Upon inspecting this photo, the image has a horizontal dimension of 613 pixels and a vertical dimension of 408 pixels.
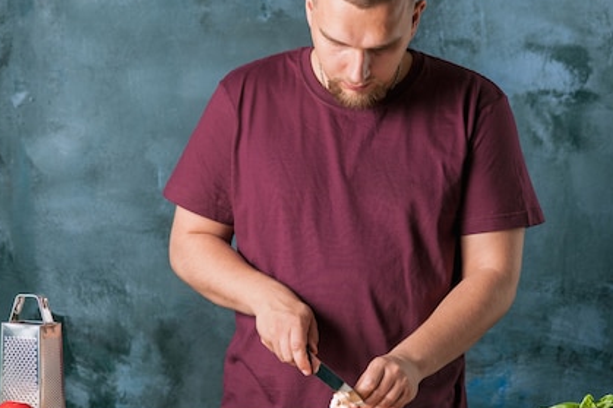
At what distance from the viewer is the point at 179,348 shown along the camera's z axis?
4.06 m

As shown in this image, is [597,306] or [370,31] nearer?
[370,31]

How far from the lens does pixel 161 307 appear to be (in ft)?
13.3

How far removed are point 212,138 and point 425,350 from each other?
2.18 feet

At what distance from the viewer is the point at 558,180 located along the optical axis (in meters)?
3.96

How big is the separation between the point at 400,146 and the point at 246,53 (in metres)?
1.58

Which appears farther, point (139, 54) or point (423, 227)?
point (139, 54)

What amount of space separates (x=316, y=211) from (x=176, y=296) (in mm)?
1618

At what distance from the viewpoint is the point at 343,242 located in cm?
250

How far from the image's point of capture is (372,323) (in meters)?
2.49

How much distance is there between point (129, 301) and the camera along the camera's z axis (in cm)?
405

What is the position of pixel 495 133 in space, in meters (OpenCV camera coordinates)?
(0.40, -0.15, 2.54)

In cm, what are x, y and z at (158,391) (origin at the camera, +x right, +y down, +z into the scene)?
(-49, 63, 408)

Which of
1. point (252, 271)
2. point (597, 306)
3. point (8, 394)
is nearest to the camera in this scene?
point (8, 394)

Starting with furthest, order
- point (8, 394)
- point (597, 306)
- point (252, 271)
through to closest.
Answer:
point (597, 306) > point (252, 271) > point (8, 394)

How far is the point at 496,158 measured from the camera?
2.53 m

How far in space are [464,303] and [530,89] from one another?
168cm

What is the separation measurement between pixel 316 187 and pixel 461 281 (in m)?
0.36

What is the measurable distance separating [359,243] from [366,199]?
9 cm

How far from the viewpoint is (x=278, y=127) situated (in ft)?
8.43

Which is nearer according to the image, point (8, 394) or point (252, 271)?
point (8, 394)

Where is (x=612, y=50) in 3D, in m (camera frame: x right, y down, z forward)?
(0.99, -0.50, 3.92)

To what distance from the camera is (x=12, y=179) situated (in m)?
4.05
